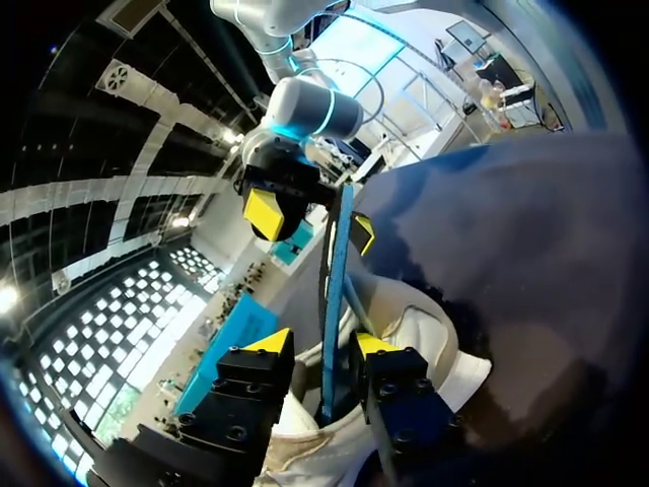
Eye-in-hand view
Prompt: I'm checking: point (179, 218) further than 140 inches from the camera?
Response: yes

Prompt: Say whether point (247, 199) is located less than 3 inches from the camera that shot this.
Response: no

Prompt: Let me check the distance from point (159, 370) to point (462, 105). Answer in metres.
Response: 9.235 metres

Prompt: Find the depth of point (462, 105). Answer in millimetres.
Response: 2150 millimetres

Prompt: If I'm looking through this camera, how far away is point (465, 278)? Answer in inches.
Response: 6.9 inches

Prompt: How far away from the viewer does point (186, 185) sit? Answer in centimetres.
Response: 581.3 centimetres

